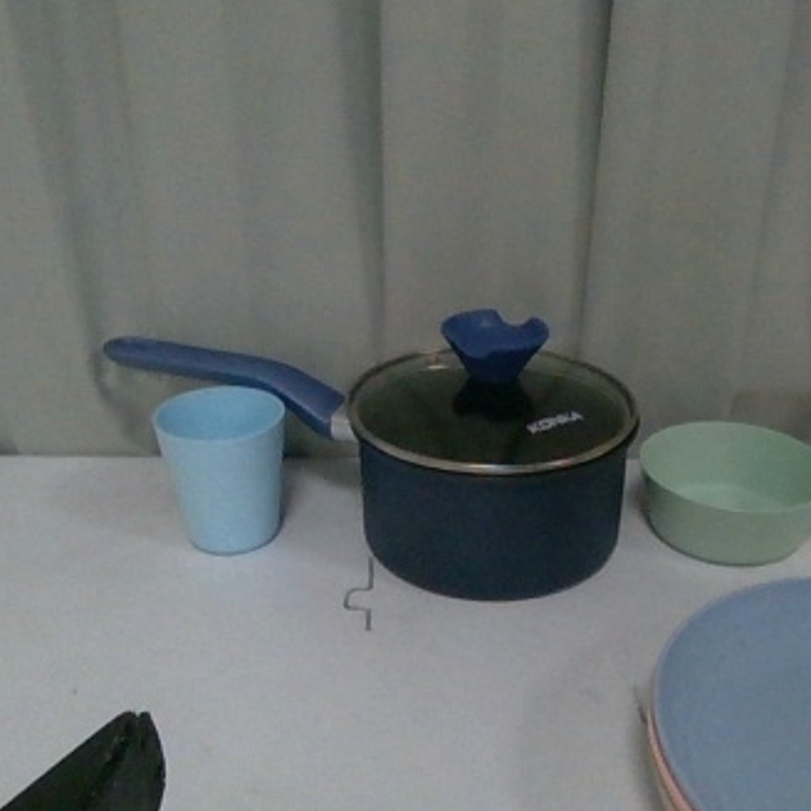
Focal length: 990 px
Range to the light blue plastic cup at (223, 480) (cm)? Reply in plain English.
The distance from the camera to the light blue plastic cup at (223, 480) is 56.2 cm.

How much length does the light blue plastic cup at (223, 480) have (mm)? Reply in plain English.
Lengthwise, the light blue plastic cup at (223, 480) comes in at around 101 mm.

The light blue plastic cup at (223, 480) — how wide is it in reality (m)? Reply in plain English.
The light blue plastic cup at (223, 480) is approximately 0.063 m in width.

